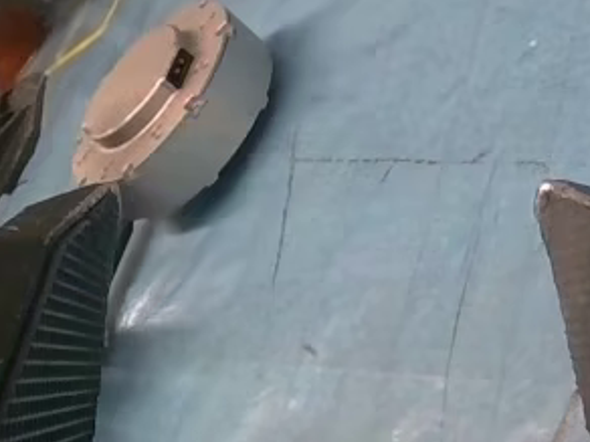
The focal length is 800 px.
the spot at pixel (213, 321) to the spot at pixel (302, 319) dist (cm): 5
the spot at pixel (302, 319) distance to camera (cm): 23
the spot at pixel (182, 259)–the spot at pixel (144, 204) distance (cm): 3
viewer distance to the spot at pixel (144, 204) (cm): 32
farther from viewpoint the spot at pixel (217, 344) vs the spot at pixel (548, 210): spot at pixel (217, 344)
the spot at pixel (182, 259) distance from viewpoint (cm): 32
